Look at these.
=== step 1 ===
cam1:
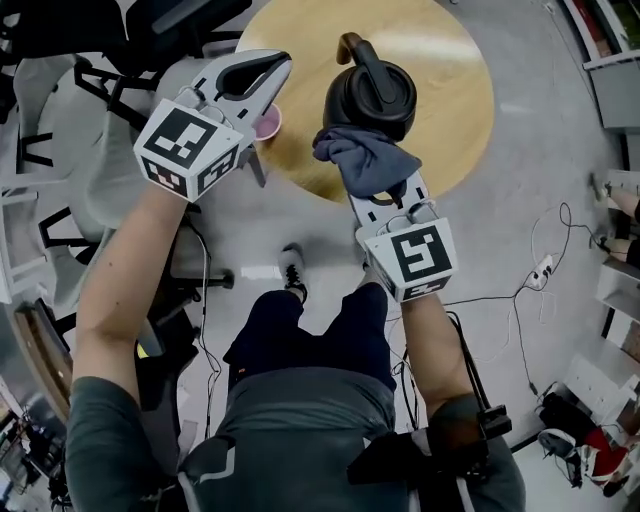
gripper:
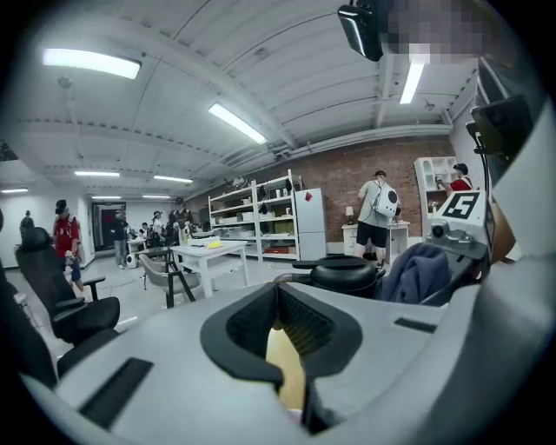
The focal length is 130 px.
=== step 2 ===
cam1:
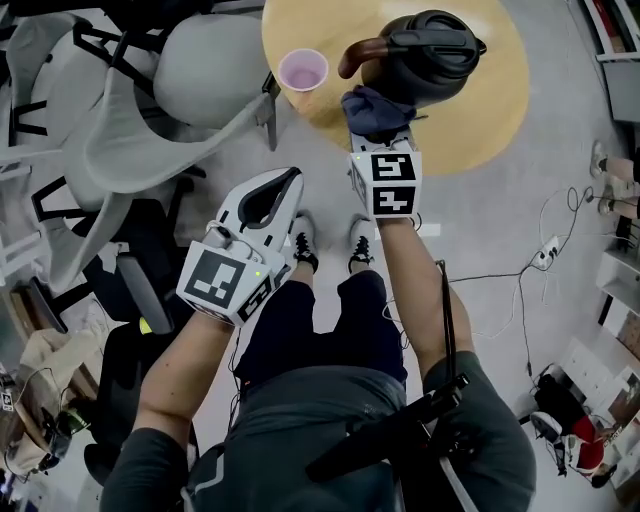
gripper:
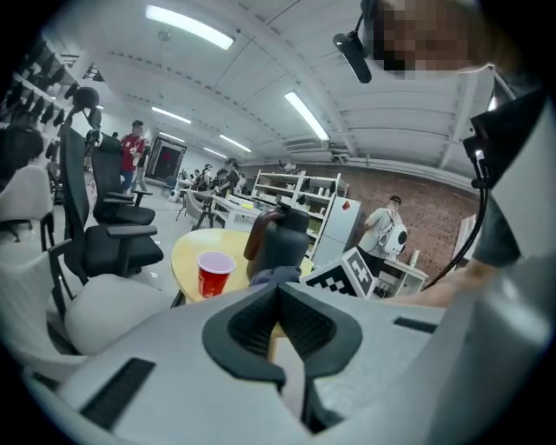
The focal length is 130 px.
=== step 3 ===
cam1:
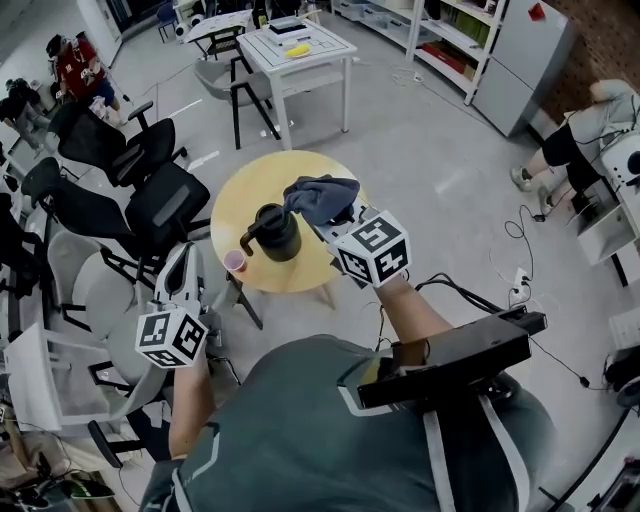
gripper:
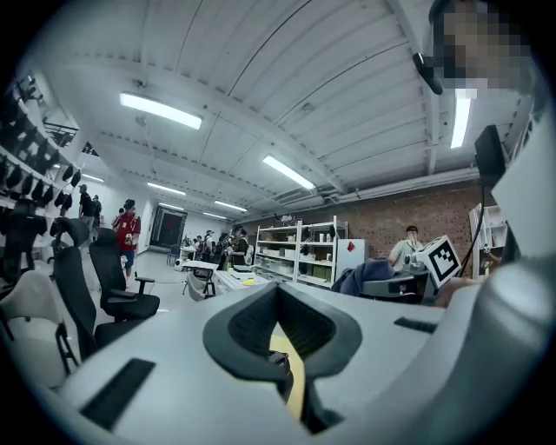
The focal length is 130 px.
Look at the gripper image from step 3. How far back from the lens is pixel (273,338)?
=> 0.59 m
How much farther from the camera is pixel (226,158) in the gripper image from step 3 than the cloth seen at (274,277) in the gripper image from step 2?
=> 2.34 m
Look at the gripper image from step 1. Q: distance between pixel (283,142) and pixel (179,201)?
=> 2.90 m
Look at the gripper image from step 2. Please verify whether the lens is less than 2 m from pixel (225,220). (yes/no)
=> Yes
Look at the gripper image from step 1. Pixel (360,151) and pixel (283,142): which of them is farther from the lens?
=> Pixel (283,142)
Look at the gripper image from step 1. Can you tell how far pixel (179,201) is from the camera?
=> 2.62 m
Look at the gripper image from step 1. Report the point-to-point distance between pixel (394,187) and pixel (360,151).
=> 1.09 m
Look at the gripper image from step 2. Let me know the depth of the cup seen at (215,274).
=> 0.21 m
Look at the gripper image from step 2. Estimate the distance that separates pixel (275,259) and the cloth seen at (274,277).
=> 0.07 m
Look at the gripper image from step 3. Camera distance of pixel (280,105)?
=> 1.37 m
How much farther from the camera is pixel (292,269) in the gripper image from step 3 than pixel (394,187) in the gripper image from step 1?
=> 1.30 m
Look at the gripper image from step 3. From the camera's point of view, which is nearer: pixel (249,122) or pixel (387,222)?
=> Pixel (249,122)
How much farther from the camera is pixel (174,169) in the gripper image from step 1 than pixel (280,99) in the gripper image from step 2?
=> 1.48 m
